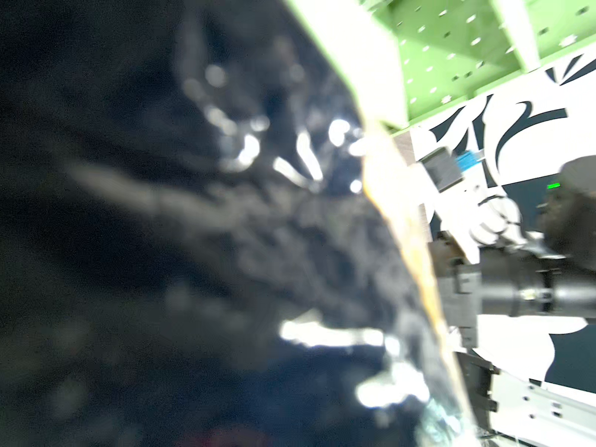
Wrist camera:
Compute the norm of the vector from point <548, 243> to point <503, 263>. In centimetres, please.
=> 3.1 cm
When you look at this picture and think about how far things are from the camera, which would you say is nearer, point <473, 365> or point <587, 301>?
=> point <587, 301>
What depth would a depth sensor at the camera report for point <575, 154>? In centimetres, please.
=> 46.6 cm
the depth at point <460, 190>? In centimetres, please.
=> 19.7 cm
Taking point <548, 243> as the reference, how far behind it is point <536, 161> in depth? In centimetres, please.
=> 33.8 cm
is point <503, 263> further away than 10 cm from cam
Yes or no?
=> yes
